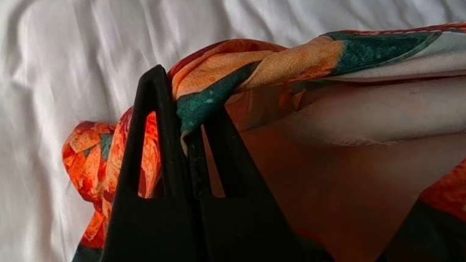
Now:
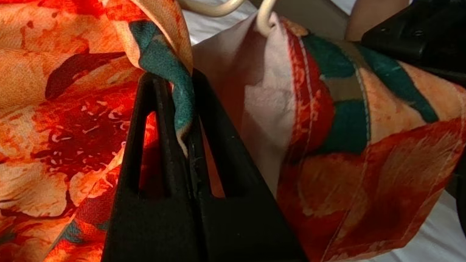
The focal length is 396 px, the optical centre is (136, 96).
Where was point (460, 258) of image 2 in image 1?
out of view
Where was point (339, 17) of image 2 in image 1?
out of view
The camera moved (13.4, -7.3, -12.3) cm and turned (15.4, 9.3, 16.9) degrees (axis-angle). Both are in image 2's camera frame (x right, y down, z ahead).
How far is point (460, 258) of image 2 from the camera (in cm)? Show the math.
Same point in image 1: out of view, so can't triangulate
Depth by eye ≈ 49.4 cm
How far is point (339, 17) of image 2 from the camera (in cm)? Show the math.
Same point in image 1: out of view, so can't triangulate
Depth by eye ≈ 120.1 cm
